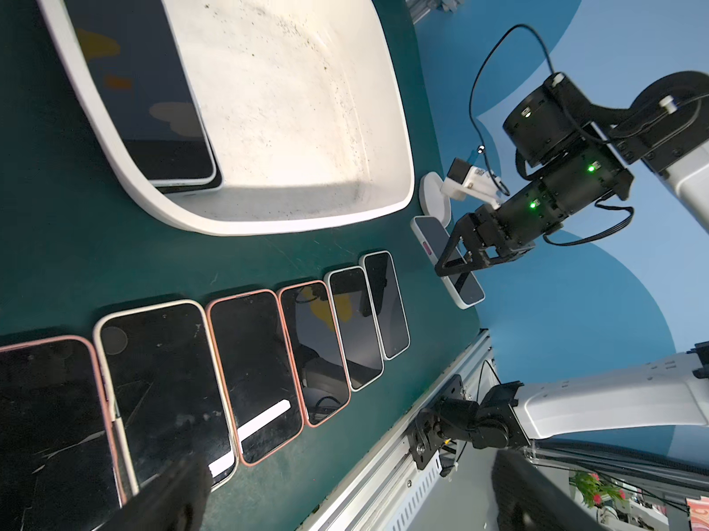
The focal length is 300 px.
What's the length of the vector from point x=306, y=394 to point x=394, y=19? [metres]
0.655 metres
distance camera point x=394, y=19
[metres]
0.601 metres
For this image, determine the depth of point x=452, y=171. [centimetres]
41.5 centimetres
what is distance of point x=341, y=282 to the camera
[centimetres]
38.7 centimetres
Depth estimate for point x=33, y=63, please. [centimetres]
21.1 centimetres
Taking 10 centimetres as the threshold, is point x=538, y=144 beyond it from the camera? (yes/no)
Yes
